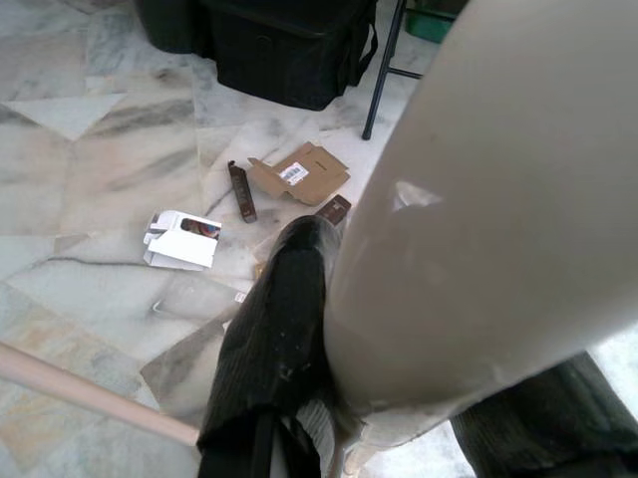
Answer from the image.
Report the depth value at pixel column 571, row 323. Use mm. about 65mm
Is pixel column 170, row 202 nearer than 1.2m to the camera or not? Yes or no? yes
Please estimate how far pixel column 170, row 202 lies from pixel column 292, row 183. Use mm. about 277mm
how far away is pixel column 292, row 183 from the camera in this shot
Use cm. about 95.0cm
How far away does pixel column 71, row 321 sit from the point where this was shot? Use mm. about 753mm
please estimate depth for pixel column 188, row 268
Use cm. about 81.1cm
